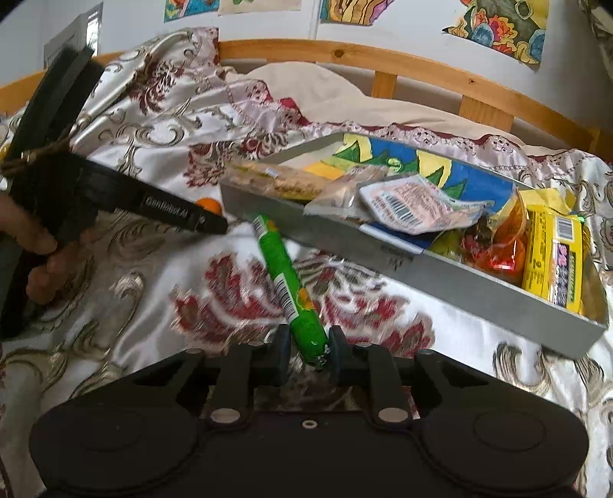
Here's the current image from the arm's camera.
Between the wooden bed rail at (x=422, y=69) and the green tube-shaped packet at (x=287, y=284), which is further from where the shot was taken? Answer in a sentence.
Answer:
I think the wooden bed rail.
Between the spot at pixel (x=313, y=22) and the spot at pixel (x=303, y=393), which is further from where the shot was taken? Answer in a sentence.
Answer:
I think the spot at pixel (x=313, y=22).
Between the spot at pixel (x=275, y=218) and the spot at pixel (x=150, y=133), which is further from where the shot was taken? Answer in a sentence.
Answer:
I think the spot at pixel (x=150, y=133).
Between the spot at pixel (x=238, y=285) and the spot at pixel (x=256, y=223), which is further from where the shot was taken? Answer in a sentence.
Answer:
I think the spot at pixel (x=256, y=223).
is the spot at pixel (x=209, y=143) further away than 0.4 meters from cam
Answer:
No
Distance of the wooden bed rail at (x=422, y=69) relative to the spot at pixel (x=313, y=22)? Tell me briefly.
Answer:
Just about 0.292 meters.
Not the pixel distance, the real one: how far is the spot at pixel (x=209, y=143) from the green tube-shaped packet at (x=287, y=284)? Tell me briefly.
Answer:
approx 0.265 meters
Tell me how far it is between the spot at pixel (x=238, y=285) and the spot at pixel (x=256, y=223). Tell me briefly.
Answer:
About 0.066 meters, straight-line.
